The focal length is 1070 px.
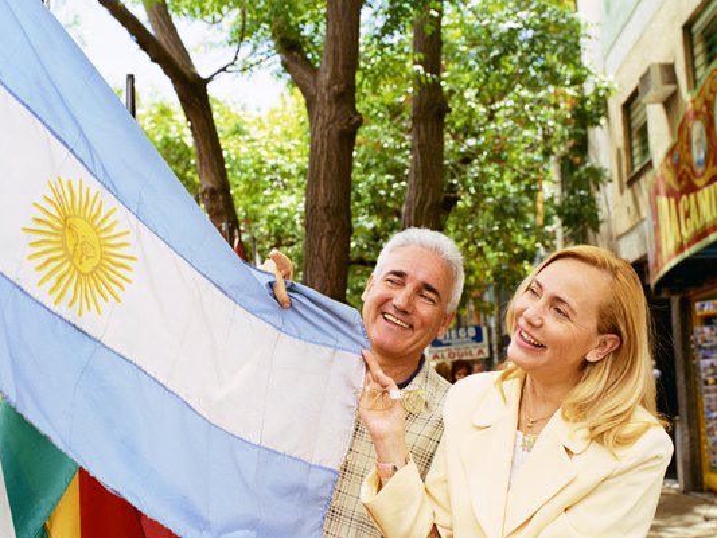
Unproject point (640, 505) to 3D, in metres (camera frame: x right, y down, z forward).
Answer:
(0.73, 0.61, 2.75)

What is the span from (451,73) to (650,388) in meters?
14.1

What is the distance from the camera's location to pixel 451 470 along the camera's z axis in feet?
9.85

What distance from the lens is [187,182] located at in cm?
2400

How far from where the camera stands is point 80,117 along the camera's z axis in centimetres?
247

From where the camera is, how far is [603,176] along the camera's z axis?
18.4 metres

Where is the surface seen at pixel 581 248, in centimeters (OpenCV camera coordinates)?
(62, -6, 293)

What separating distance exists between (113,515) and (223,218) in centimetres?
522

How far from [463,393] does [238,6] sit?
18.1 feet

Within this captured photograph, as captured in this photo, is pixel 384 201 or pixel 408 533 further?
pixel 384 201

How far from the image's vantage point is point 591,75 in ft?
59.4

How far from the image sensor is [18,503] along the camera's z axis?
2.71 meters

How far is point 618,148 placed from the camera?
18080mm

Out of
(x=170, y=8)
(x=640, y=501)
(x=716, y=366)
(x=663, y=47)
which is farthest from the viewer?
(x=663, y=47)

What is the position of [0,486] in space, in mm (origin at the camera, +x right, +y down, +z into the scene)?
(-749, 455, 2259)

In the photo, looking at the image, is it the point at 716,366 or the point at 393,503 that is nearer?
the point at 393,503

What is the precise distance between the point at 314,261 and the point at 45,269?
4951 millimetres

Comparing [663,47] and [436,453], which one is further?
[663,47]

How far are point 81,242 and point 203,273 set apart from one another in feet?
1.55

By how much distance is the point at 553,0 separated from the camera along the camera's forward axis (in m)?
19.0

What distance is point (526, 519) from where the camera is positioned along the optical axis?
9.20 feet

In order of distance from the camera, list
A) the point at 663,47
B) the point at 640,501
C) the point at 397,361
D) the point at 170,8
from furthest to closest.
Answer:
the point at 663,47 → the point at 170,8 → the point at 397,361 → the point at 640,501

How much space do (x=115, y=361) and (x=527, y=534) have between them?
1173 mm
